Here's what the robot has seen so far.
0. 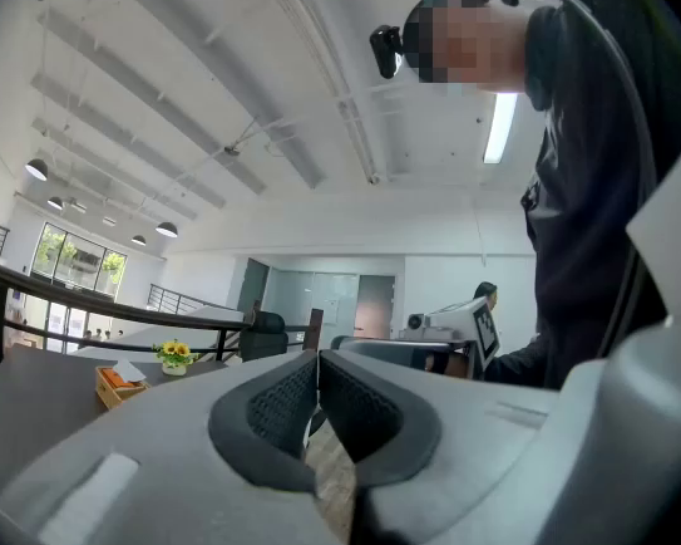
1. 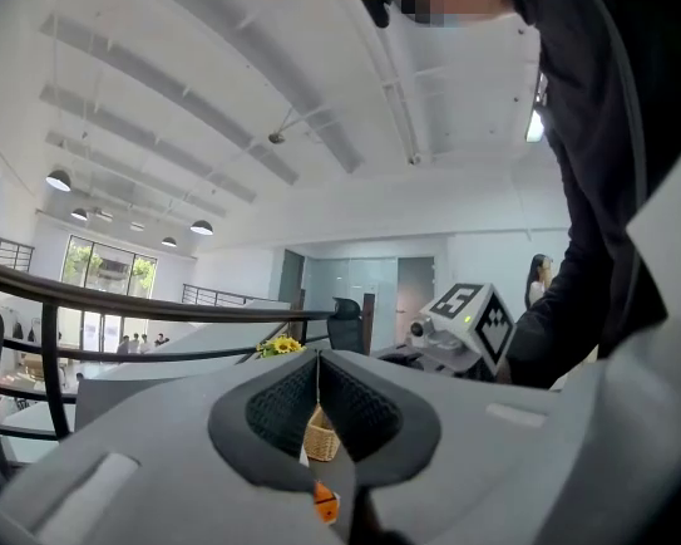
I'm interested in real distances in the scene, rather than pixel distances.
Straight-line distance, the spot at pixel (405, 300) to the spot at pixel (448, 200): 2.58 m.
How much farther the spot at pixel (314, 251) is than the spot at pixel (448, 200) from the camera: 2.49 m.
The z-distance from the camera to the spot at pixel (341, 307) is 1.50 m.
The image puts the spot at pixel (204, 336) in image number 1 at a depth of 2.00 m.
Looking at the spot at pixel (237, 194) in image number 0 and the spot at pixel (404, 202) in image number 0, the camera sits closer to the spot at pixel (404, 202) in image number 0.
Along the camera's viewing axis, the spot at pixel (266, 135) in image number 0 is 2.22 m out.
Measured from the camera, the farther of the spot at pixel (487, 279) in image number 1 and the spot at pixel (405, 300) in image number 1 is the spot at pixel (405, 300) in image number 1.
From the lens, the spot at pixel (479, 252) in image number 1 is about 2.30 m away.
